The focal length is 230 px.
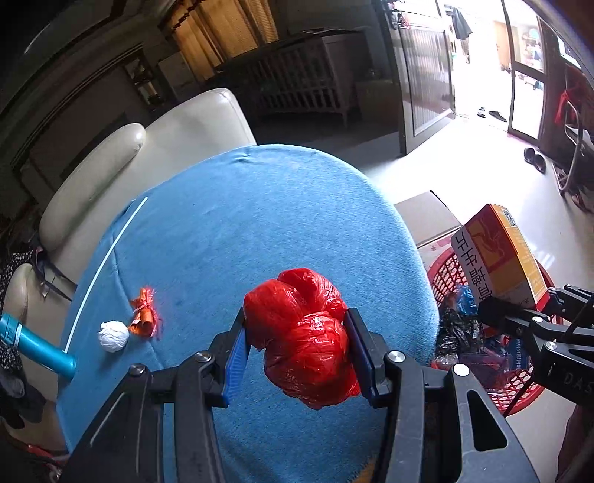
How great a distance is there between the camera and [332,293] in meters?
0.114

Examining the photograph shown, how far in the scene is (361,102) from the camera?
60.32 inches

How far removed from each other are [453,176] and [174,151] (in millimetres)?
1395

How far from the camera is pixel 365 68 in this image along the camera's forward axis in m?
1.410

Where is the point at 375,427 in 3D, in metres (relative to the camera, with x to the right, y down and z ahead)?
(0.064, 0.138, 0.137)

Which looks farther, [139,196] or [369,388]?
[139,196]

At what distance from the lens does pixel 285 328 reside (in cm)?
9.6

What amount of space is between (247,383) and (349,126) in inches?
77.41

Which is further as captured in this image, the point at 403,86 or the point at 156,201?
the point at 403,86

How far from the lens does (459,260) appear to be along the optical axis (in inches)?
5.27

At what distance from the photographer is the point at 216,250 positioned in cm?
32.0

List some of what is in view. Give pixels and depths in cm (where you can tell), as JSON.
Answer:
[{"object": "twisted orange wrapper", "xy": [145, 316], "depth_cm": 25.6}, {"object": "blue cylinder", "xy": [35, 347]}, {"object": "small white paper ball", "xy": [113, 336], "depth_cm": 24.3}]

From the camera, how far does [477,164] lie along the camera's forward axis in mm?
1038

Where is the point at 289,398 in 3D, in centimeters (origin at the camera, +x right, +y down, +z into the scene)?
(-0.6, 12.7, 17.3)

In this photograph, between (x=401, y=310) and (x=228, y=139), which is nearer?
(x=401, y=310)

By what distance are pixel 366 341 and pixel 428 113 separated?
1.748m

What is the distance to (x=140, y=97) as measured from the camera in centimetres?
273.9

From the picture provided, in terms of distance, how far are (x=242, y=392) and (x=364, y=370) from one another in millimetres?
161
